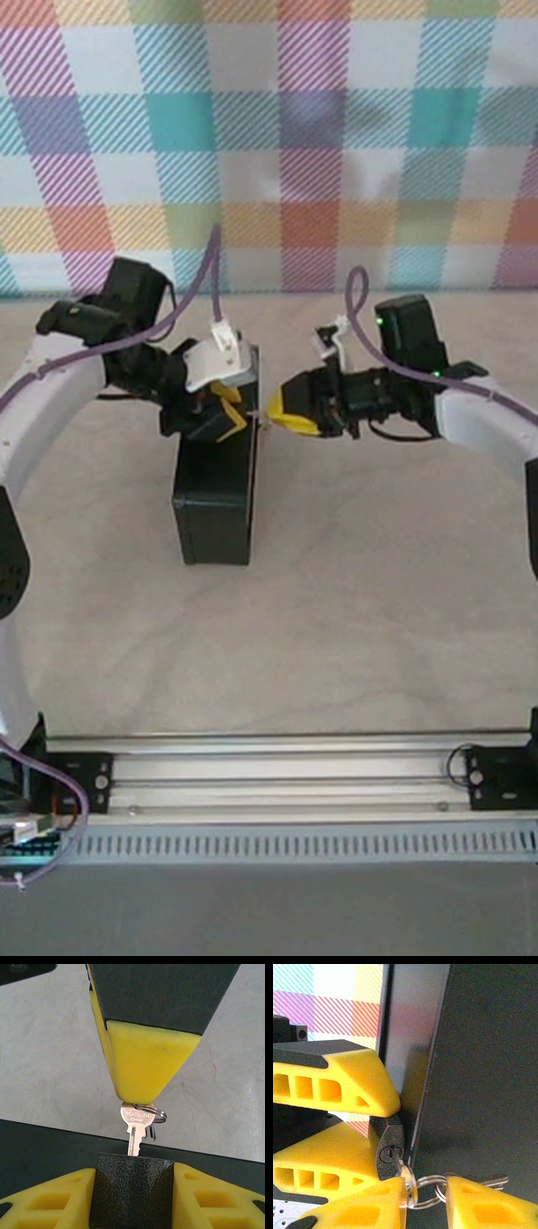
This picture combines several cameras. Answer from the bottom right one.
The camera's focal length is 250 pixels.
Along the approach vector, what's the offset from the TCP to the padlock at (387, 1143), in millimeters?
About 21mm.
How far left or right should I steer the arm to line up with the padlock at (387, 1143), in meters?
0.017m left, roughly.
